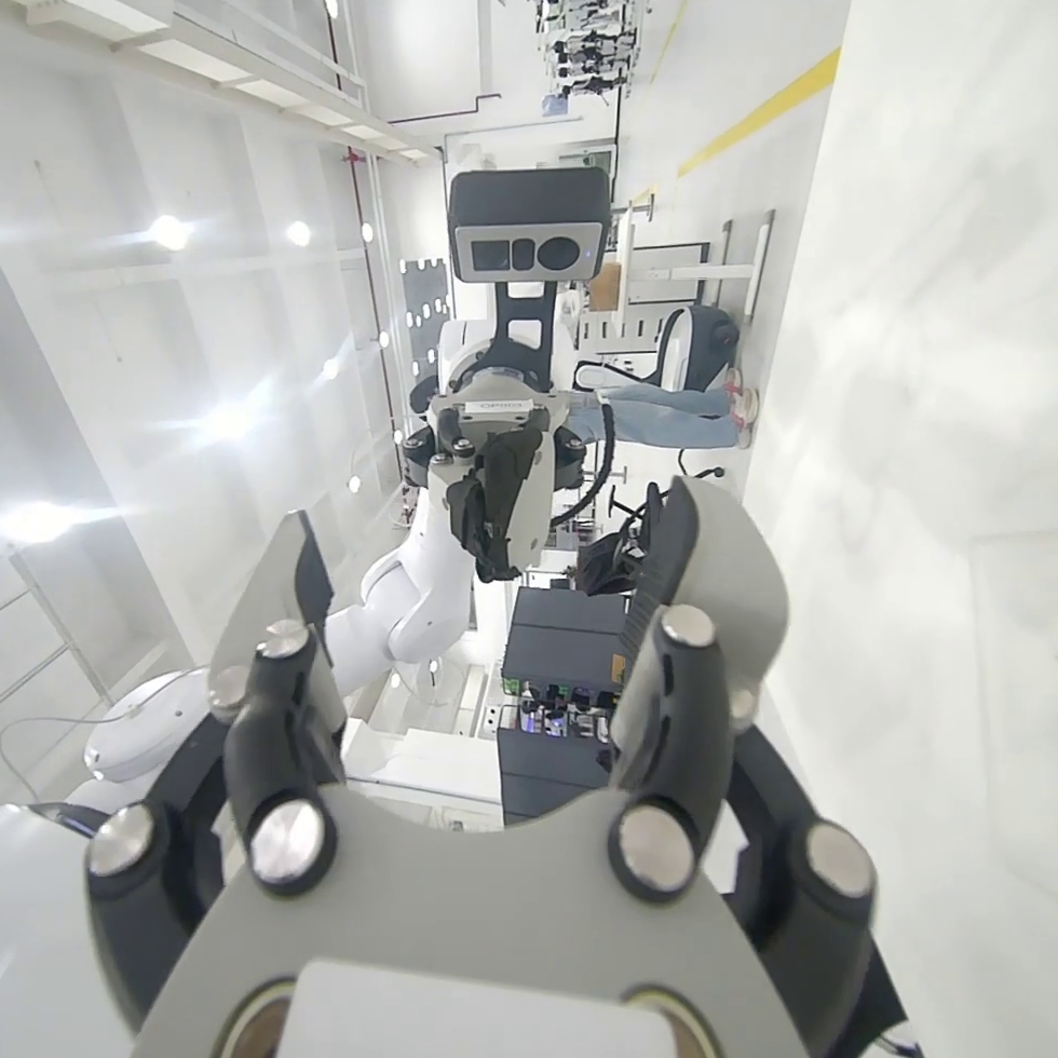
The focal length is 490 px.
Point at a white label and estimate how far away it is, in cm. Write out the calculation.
Pixel: (370, 1036)
Opposite edges: (284, 1035), (672, 1035)
Apparent span = 672 - 284 = 388 px
Real span ≈ 3.7 cm
Distance = focal length · real span / apparent span = 490 · 3.7 / 388 = 4.7 cm
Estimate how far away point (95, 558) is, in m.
4.106
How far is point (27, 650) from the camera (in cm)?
380.2
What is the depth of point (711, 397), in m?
2.482
